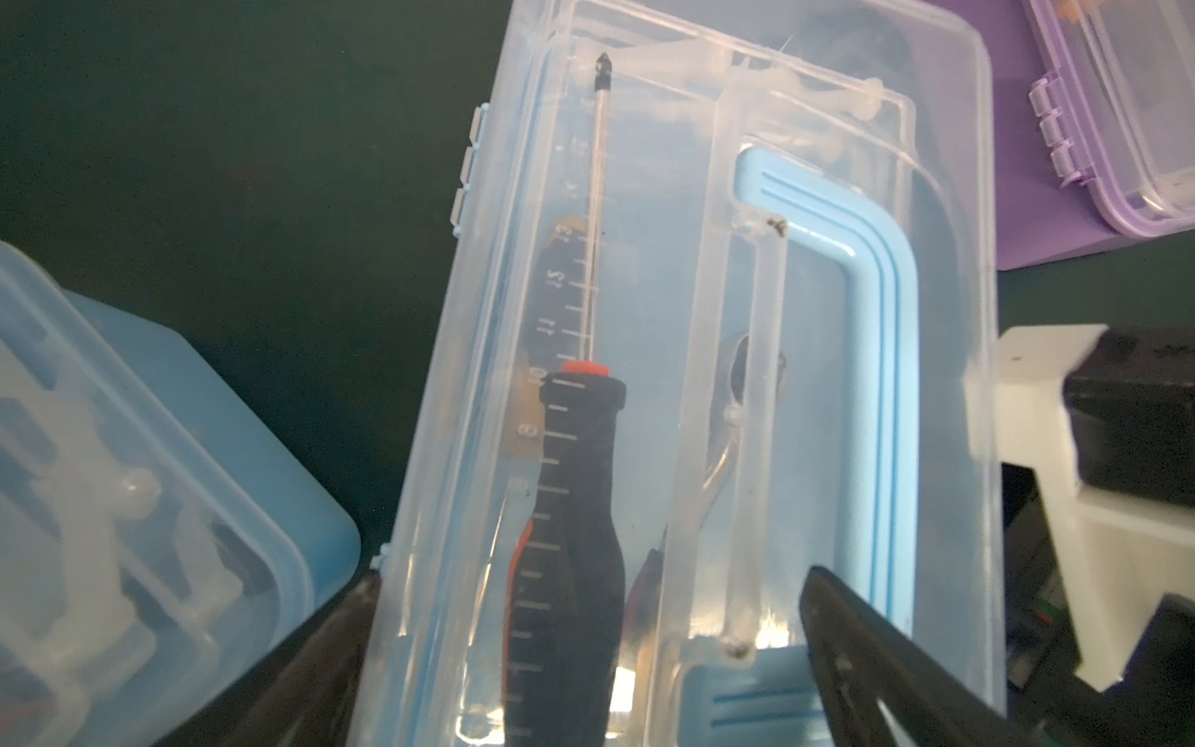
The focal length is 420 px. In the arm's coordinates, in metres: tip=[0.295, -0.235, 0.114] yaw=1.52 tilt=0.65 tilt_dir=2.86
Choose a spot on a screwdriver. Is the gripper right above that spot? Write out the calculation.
Screwdriver: at (566, 582)
Spot straight below the gripper: (593, 602)
Gap right in the picture ≈ -0.006 m
Gap up in the picture ≈ 0.006 m
Picture right, in the arm's axes = (cos(yaw), sin(yaw)) = (cos(1.52), sin(1.52)) = (0.051, 0.999)
Picture up, in the arm's axes = (-sin(yaw), cos(yaw)) = (-0.999, 0.051)
Move = gap right · picture right + gap up · picture up = -0.006 · (0.051, 0.999) + 0.006 · (-0.999, 0.051) = (-0.006, -0.006) m
New position = tip + move = (0.295, -0.235) + (-0.006, -0.006) = (0.289, -0.241) m
Length of the move = √((-0.006)² + (-0.006)²) = 0.008 m
Lined up (within 0.02 m)? 0.008 < 0.02, so yes
